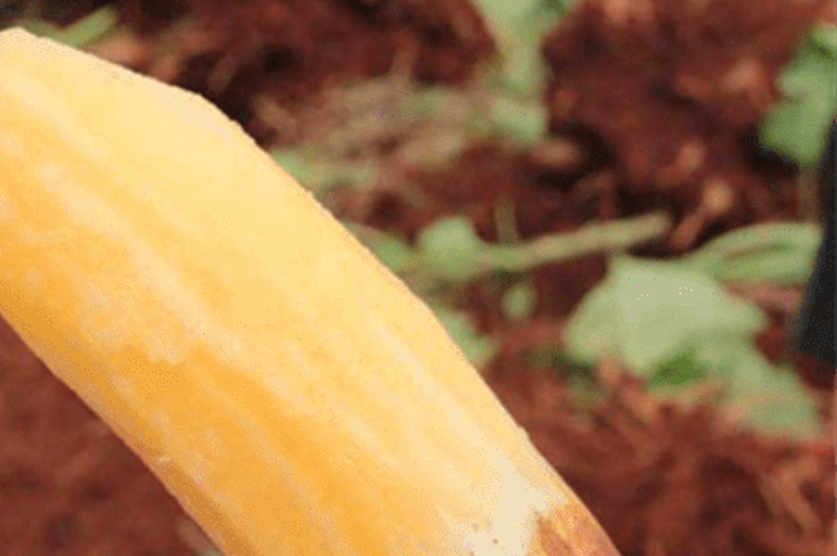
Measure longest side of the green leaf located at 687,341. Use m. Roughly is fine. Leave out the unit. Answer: 0.2
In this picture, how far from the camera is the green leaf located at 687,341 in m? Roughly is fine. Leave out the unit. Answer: 2.4
